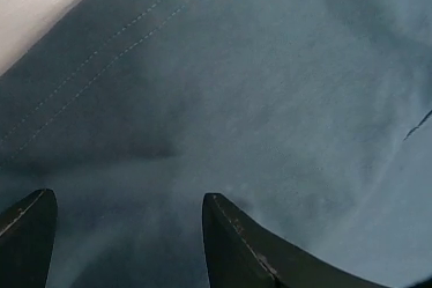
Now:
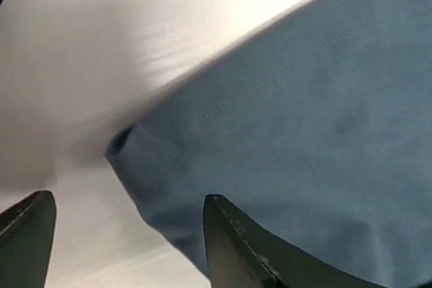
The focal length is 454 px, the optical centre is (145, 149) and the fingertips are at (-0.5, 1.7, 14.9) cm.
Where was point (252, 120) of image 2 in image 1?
[65, 126]
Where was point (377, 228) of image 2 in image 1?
[257, 203]
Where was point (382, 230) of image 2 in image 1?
[264, 204]
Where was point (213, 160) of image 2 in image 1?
[35, 174]
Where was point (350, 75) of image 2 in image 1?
[167, 56]
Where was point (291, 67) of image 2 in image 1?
[90, 62]
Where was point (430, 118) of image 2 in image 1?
[278, 82]
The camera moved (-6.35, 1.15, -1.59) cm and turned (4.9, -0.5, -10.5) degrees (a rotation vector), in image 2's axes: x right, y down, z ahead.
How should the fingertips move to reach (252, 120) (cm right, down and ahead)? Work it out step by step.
Same point in image 1: (65, 126)
Lens distortion: small
Corrected for the turn = (65, 126) rotated by (-4.9, 0.5, 10.5) degrees = (71, 151)
Parallax in x = 71 - 252 = -181 px
Pixels from centre = 71 - 145 = -74 px
Depth = (focal length * move right - pixels from centre * move ahead) / parallax = (454 * (-6.35) - (-74) * (-1.59)) / (-181) = (-2882.9 - 117.66) / (-181) = -3000.56 / (-181) = 16.6 cm
Right of the camera = (x - centre x) * depth / focal length = (252 - 145) * 16.6 / 454 = 3.9 cm
Down from the camera = (y - centre y) * depth / focal length = (120 - 149) * 16.6 / 454 = -1.1 cm
From the fingertips = (right, down, depth) - fingertips = (3.9, -1.1, 16.6) - (-0.5, 1.7, 14.9) = (4.4, -2.8, 1.7) cm
If I closed now, would that point be between the fingertips? no
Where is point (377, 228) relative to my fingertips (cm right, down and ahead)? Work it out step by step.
Same point in image 1: (257, 203)
Lens distortion: small
Corrected for the turn = (257, 203) rotated by (-4.9, 0.5, 10.5) degrees = (247, 263)
Parallax in x = 247 - 377 = -130 px
Pixels from centre = 247 - 145 = 102 px
Depth = (focal length * move right - pixels from centre * move ahead) / parallax = (454 * (-6.35) - 102 * (-1.59)) / (-130) = (-2882.9 - (-162.18)) / (-130) = -2720.72 / (-130) = 20.9 cm
Right of the camera = (x - centre x) * depth / focal length = (377 - 145) * 20.9 / 454 = 10.7 cm
Down from the camera = (y - centre y) * depth / focal length = (228 - 149) * 20.9 / 454 = 3.6 cm
From the fingertips = (right, down, depth) - fingertips = (10.7, 3.6, 20.9) - (-0.5, 1.7, 14.9) = (11.2, 1.9, 6.0) cm
If I closed now, would that point be between the fingertips? no
